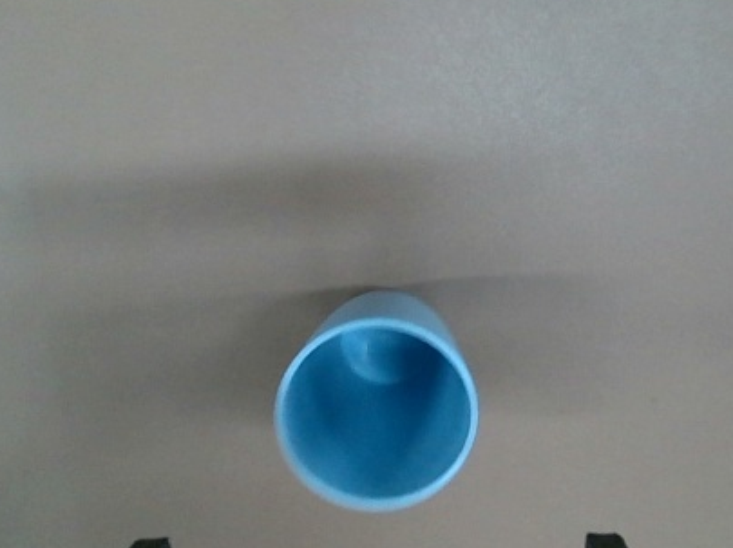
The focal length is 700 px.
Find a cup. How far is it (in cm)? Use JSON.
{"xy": [375, 416], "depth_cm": 35.5}
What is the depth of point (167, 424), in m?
0.392
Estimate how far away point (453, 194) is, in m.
0.365
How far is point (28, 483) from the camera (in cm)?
39.9
